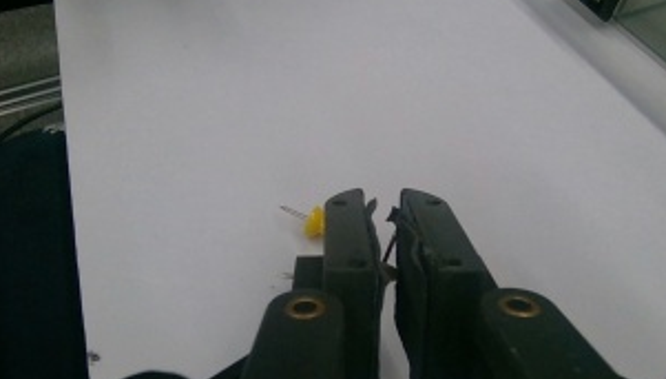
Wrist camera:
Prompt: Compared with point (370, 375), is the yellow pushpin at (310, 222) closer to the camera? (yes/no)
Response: No.

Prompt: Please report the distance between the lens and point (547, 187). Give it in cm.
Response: Its depth is about 14.4 centimetres.

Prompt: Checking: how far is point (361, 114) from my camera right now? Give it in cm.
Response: That's 16.6 centimetres.

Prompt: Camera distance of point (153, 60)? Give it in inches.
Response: It's roughly 7.4 inches from the lens.

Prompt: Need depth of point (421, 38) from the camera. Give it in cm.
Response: Looks like 18.7 centimetres.

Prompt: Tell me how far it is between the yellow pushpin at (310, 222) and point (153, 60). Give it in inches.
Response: Just about 4.0 inches.

